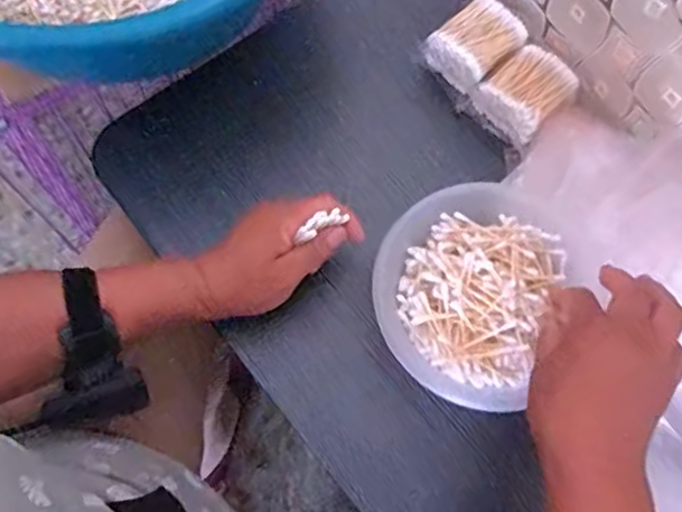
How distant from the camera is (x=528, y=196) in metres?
0.540

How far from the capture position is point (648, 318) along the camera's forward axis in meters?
0.408

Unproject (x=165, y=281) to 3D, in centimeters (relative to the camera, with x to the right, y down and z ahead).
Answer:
(-12.8, 1.9, 46.6)

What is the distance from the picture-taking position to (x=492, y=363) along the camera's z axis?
1.529 ft

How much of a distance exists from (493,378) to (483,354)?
0.023 meters

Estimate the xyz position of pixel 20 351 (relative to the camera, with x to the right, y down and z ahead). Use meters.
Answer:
(-0.206, 0.061, 0.414)

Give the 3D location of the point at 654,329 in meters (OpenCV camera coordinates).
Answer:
(0.198, 0.047, 0.404)

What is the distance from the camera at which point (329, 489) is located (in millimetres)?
938

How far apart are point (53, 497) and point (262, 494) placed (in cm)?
67.6

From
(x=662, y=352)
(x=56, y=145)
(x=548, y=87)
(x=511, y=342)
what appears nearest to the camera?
(x=662, y=352)

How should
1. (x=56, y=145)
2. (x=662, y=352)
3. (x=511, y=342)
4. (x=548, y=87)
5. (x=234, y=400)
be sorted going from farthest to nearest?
(x=56, y=145)
(x=234, y=400)
(x=548, y=87)
(x=511, y=342)
(x=662, y=352)

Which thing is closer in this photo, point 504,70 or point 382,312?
point 382,312

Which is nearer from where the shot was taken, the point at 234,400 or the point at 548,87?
the point at 548,87

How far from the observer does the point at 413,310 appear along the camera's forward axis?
18.42 inches

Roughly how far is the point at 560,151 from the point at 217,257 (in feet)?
0.979

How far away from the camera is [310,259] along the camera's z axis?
18.89 inches

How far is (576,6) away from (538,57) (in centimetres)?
5.2

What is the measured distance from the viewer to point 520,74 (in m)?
0.558

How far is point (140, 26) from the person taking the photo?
439 millimetres

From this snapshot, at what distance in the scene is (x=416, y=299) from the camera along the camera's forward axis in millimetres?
470

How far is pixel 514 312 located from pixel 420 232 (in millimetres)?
95

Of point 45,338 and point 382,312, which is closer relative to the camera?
point 45,338

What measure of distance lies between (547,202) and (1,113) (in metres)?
0.940
